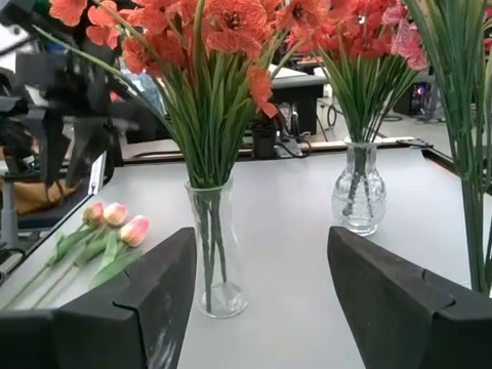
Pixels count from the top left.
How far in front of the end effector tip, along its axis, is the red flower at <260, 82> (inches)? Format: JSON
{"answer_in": 5.5}
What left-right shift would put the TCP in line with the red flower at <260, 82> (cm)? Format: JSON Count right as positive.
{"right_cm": 1.2}
